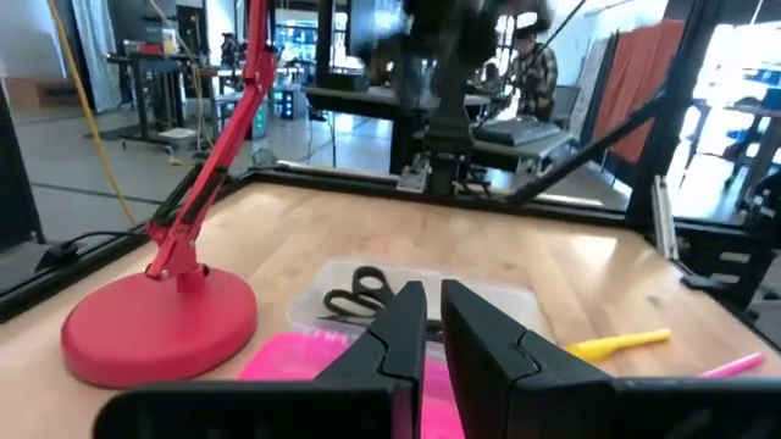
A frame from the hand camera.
closest to claw, the yellow pen seen at 592,349 or the pink marker seen at 749,361 - the yellow pen
